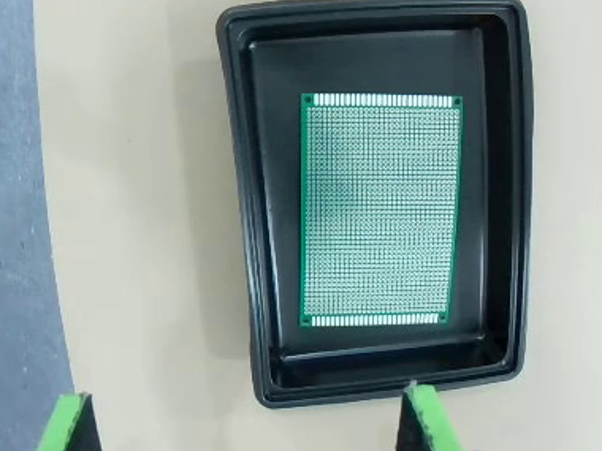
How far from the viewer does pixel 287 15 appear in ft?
0.755

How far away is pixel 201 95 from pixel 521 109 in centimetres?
15.0

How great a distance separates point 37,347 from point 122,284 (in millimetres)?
1092

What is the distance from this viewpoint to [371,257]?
0.947 ft

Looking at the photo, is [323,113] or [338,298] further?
[338,298]

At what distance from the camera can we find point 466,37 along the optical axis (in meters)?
0.260

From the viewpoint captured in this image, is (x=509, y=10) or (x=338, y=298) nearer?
(x=509, y=10)

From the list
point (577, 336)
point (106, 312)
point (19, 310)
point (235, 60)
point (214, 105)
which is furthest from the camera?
point (19, 310)

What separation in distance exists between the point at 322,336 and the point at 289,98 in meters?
0.124

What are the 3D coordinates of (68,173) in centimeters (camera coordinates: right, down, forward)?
(-11.6, -2.7, 27.0)

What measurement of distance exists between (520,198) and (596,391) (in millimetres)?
159

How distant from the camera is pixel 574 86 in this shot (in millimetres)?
272

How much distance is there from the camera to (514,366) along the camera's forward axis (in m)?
0.280

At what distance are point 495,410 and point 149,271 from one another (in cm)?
21.7

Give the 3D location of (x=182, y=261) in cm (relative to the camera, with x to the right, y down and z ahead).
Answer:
(-6.0, 1.9, 28.5)

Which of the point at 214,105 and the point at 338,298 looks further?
the point at 338,298

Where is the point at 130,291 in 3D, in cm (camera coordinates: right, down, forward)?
(-8.9, 3.5, 28.8)

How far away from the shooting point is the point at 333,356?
11.81 inches

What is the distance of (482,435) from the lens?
0.325m

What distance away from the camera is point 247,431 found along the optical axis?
31.4cm

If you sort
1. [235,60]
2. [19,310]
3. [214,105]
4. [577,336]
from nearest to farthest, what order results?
[235,60]
[214,105]
[577,336]
[19,310]

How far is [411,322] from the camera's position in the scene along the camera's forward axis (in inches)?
11.79

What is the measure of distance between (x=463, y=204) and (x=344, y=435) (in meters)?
0.148
